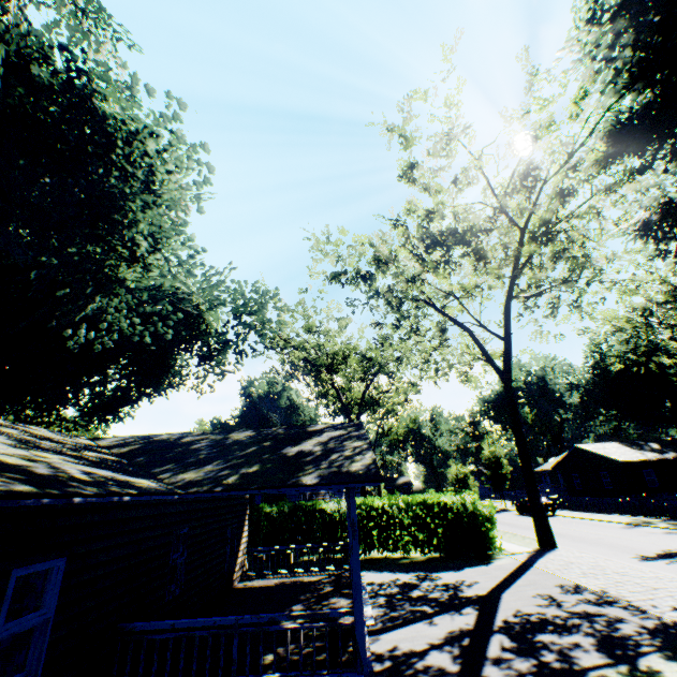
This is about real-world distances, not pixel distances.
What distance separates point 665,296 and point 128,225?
170ft

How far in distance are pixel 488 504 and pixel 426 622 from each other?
10.3 metres

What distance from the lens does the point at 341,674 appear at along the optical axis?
260 inches

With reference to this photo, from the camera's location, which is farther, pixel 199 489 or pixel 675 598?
pixel 675 598

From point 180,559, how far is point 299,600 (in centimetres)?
451

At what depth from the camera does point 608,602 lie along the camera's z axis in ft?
32.6

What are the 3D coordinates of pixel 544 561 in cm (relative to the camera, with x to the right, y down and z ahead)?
(907, 985, 1512)

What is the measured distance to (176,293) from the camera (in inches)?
784

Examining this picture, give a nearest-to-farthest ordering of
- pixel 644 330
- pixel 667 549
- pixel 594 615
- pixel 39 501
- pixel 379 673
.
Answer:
pixel 39 501 < pixel 379 673 < pixel 594 615 < pixel 667 549 < pixel 644 330

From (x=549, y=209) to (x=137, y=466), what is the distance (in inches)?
902

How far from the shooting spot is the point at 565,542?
19281 millimetres

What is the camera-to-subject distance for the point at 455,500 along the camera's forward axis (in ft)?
57.4

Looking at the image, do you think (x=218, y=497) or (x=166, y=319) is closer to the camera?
(x=218, y=497)

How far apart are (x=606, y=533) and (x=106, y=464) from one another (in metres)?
27.4

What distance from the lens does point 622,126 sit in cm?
2098

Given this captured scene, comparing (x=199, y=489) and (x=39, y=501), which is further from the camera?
(x=199, y=489)

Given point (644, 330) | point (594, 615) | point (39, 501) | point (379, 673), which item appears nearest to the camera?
point (39, 501)

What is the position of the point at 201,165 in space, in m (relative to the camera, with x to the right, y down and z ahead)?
(-8.70, -10.91, 21.73)

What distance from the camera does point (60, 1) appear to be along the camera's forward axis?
42.0ft

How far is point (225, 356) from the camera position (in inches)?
893

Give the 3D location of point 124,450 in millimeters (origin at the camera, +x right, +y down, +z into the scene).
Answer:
(-7000, 3657, 11241)

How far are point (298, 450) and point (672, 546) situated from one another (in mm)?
19645

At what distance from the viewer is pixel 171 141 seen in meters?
14.2
